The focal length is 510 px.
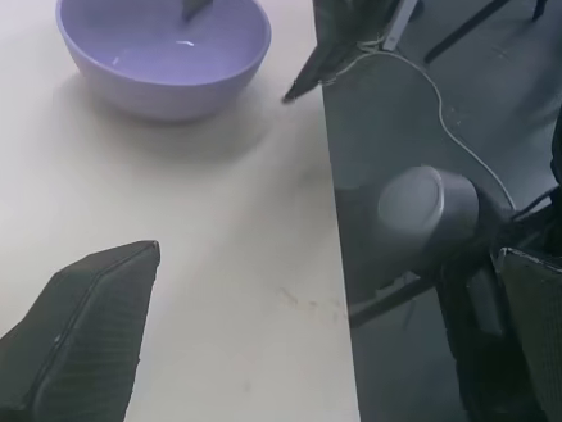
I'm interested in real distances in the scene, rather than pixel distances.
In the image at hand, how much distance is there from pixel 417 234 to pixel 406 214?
2.1cm

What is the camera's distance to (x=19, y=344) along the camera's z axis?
0.064m

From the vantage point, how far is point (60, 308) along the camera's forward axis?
0.069m

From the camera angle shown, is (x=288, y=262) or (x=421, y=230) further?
(x=421, y=230)

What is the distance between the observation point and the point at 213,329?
0.878 ft

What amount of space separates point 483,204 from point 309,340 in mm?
264

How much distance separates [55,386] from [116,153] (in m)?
0.282

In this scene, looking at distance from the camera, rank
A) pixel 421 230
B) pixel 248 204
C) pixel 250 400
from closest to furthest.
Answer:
pixel 250 400
pixel 248 204
pixel 421 230

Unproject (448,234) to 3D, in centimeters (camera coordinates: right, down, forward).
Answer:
(15.0, 2.1, 44.7)

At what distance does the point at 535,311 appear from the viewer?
0.277 ft

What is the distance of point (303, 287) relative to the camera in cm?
29.3

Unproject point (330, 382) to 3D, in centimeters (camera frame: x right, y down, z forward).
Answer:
(2.6, 9.0, 26.2)

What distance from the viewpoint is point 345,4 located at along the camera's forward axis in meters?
0.270

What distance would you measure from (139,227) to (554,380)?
253 millimetres

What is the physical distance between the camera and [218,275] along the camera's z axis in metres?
0.288

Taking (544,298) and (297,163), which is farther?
(297,163)

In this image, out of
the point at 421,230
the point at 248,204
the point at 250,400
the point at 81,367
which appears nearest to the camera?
the point at 81,367

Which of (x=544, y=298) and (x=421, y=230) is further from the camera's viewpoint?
(x=421, y=230)

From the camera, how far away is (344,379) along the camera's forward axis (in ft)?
0.867

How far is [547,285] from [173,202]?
10.12 inches

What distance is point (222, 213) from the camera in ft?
1.031

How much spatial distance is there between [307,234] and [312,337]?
7.0 cm

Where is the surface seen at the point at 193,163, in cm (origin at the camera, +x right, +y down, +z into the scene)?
(-5.7, -3.1, 33.3)
